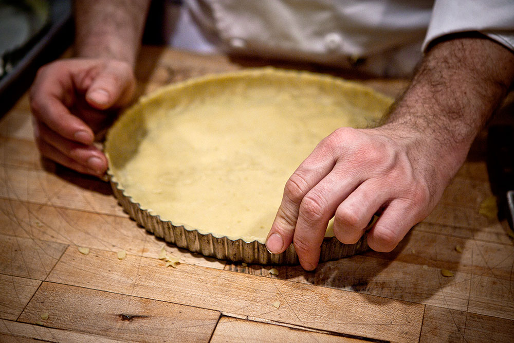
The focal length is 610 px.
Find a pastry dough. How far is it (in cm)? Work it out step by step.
Position in the image: (229, 144)
Edge pixels: (116, 181), (381, 95)
Span in pixels = √((381 − 116)² + (181 − 95)²) = 279 px
True span ≈ 24.5 cm
Depth = focal length × true span / span in pixels = 610 × 24.5 / 279 = 53.6 cm
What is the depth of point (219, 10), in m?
0.608
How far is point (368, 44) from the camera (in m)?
0.599
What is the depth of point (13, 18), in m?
0.656
